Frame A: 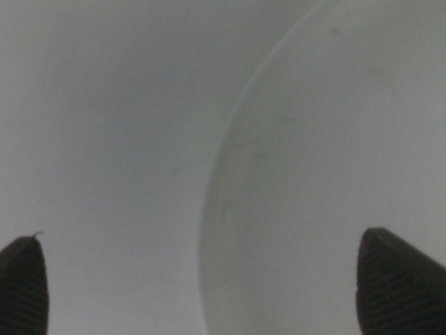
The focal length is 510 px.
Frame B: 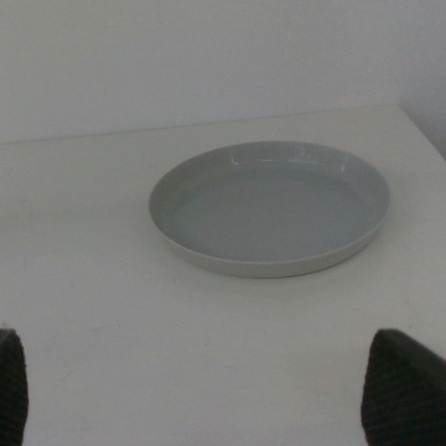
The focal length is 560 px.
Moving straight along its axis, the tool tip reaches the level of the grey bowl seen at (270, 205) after 33.2 cm.
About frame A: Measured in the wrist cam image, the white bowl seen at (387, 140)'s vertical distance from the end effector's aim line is 1.1 cm up.
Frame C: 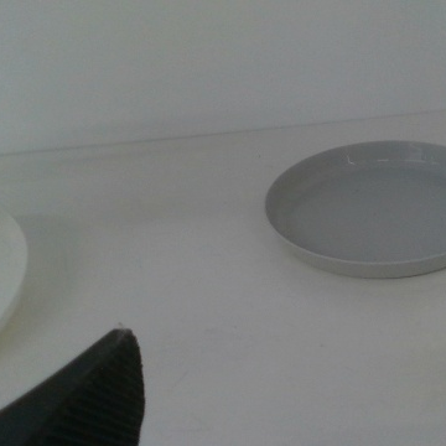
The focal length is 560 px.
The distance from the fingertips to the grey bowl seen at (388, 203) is 35.0 cm.
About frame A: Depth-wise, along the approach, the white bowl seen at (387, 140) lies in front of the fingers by 5.7 cm.
